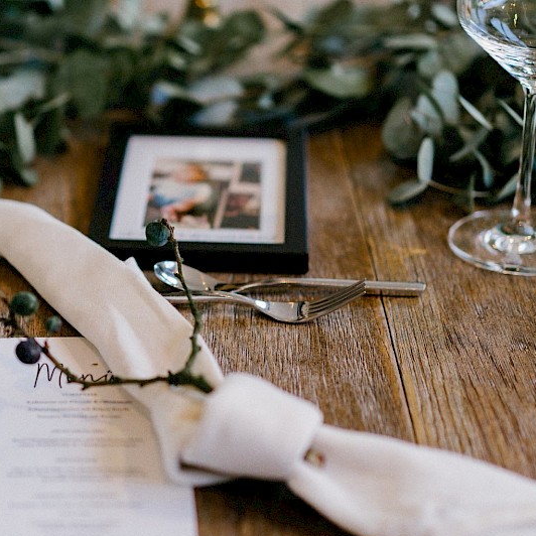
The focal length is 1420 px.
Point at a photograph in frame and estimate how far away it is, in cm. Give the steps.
Position in the image: (206, 197)
Endpoints: (101, 185), (304, 210)
Apparent size = √((304 − 101)² + (210 − 185)²) = 205 px
Real size ≈ 12.5 cm
Depth = focal length × real size / apparent size = 1420 × 12.5 / 205 = 86.6 cm
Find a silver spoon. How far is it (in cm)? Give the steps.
Position in the image: (217, 283)
Endpoints: (154, 273), (422, 289)
Apparent size = √((422 − 154)² + (289 − 273)²) = 268 px
Real size ≈ 14.9 cm
Depth = focal length × real size / apparent size = 1420 × 14.9 / 268 = 78.9 cm
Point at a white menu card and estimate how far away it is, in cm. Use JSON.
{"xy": [65, 494], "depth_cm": 65.0}
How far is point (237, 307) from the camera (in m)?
0.78
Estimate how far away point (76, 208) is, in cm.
88.5
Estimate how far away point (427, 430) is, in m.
0.68
